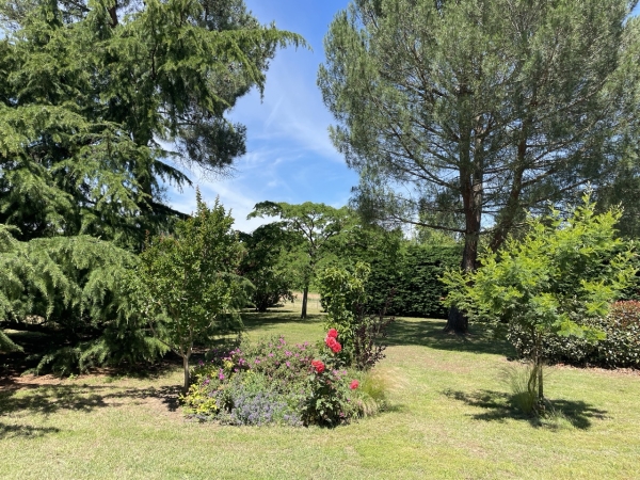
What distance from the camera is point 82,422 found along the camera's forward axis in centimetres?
462

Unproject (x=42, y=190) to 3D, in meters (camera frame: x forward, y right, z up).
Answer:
(6.26, -4.22, 0.75)

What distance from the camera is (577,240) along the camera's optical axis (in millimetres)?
4297

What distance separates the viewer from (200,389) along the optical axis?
5137mm

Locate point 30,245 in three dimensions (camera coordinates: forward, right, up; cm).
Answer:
(555, -390, -8)

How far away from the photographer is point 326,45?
37.8 ft

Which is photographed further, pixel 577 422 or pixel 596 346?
pixel 596 346

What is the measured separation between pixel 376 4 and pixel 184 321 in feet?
36.0

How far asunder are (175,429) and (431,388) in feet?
12.4

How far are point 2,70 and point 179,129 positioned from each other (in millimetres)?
4021

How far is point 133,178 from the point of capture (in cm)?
730

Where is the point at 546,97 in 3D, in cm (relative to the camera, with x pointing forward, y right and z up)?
(925, 508, 319)

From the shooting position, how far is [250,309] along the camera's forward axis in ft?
69.4

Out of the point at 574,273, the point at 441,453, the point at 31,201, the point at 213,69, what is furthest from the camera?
the point at 213,69

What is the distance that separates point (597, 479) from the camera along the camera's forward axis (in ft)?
10.9

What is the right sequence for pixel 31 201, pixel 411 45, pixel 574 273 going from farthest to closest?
pixel 411 45, pixel 31 201, pixel 574 273

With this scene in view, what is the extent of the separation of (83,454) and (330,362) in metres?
2.51

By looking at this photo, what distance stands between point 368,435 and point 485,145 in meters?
7.69

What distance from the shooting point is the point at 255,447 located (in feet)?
12.8

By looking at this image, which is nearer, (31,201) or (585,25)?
(31,201)

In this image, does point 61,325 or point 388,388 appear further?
point 61,325

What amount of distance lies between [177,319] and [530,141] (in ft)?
29.5

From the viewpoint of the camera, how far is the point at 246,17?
1345 centimetres
